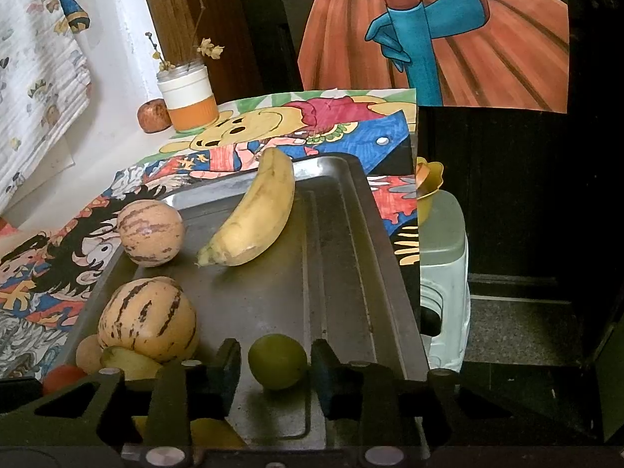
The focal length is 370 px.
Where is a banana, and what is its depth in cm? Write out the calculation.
Position in the image: (259, 220)
Edge pixels: (237, 206), (280, 234)
Size in the image = sqrt((280 - 237)**2 + (234 - 206)**2) = 51 px
Real size ~ 3.4 cm
Distance = focal length * real size / size in the image = 370 * 3.4 / 51 = 24.7 cm
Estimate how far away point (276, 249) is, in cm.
25.5
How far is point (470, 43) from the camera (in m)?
0.580
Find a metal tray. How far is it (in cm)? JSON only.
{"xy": [327, 280], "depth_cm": 21.6}
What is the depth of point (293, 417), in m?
0.153
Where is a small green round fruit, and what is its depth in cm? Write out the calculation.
Position in the image: (278, 359)
Edge pixels: (265, 336), (290, 386)
Size in the image = sqrt((290 - 265)**2 + (386 - 336)**2) = 56 px
Real size ~ 2.5 cm
Distance = focal length * real size / size in the image = 370 * 2.5 / 56 = 16.5 cm
